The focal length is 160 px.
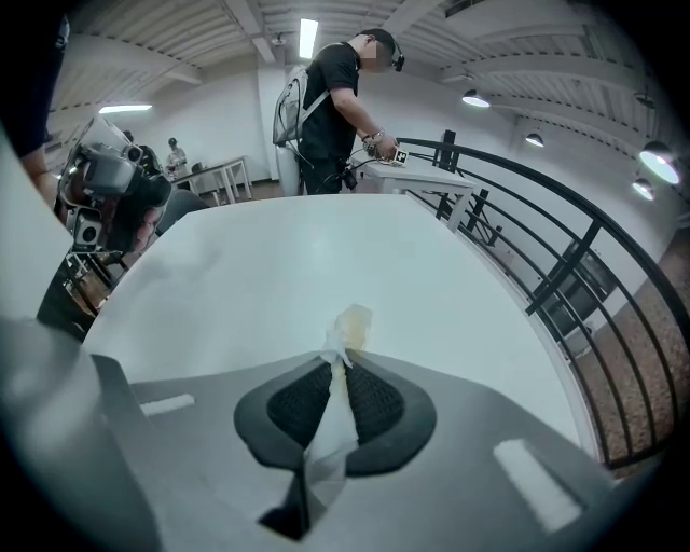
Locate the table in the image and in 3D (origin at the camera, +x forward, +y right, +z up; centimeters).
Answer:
[270,270], at (17.3, -8.4, 0.0)

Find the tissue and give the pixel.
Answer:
(352, 325)

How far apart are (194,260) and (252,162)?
4.075 meters

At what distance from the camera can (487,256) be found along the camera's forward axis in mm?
1277

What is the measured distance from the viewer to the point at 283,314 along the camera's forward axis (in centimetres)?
13.2

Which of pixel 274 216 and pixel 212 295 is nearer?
pixel 212 295

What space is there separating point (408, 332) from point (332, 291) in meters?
0.075

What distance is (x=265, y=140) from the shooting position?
2.610 metres

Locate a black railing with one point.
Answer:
(562, 259)

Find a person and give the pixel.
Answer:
(340,108)

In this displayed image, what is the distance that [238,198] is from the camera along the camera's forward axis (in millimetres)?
2723

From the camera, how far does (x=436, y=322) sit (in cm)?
12.4

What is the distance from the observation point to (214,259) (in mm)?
186

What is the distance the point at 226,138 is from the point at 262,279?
14.280ft

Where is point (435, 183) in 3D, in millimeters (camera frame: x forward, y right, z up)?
(653, 424, 406)

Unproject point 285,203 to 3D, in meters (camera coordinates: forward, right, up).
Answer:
(0.316, -0.125, 0.141)

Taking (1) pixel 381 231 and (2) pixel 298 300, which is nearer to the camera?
(2) pixel 298 300

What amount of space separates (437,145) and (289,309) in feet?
7.590

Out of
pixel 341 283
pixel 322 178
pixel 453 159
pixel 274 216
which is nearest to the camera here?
pixel 341 283

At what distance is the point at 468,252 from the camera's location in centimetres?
20.1

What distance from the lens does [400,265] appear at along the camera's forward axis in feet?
0.586
